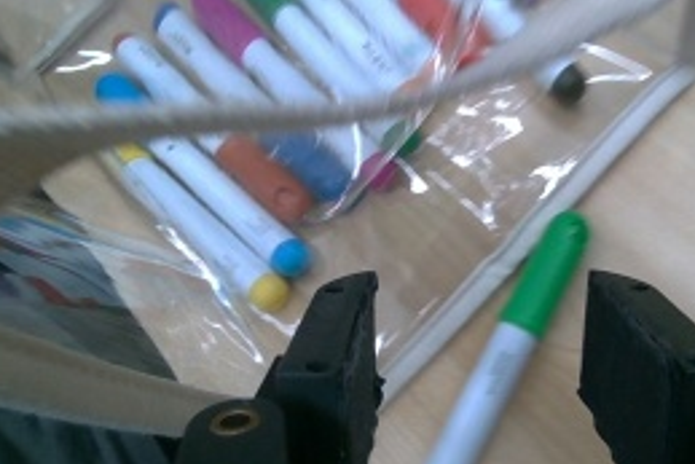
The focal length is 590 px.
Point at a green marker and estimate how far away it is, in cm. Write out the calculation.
Location: (487, 392)
Endpoints: (465, 387), (503, 406)
Apparent span = √((503 − 465)² + (406 − 387)²) = 42 px
True span ≈ 1.4 cm
Depth = focal length × true span ÷ apparent span = 590 × 1.4 ÷ 42 = 19.7 cm
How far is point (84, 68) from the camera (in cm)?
27.5
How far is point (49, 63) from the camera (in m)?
0.279
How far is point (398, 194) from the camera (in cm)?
23.0
